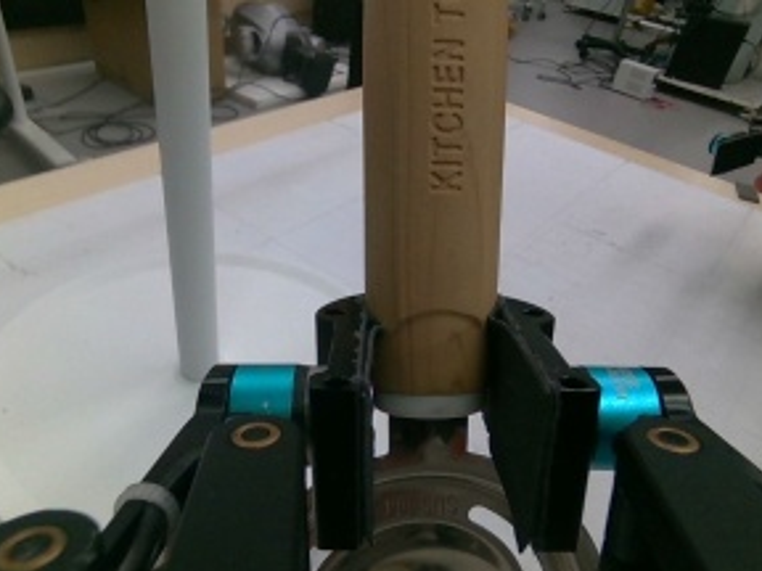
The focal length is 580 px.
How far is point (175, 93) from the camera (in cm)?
20.2
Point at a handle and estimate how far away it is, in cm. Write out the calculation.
Location: (429, 199)
Edge pixels: (366, 210), (501, 210)
Size in the image = 501 - 366 = 135 px
Real size: about 2.3 cm
Distance = focal length * real size / size in the image = 580 * 2.3 / 135 = 9.9 cm
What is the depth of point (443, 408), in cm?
9.9
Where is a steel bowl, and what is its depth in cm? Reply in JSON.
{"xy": [435, 567], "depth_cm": 9.0}
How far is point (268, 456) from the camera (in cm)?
6.5
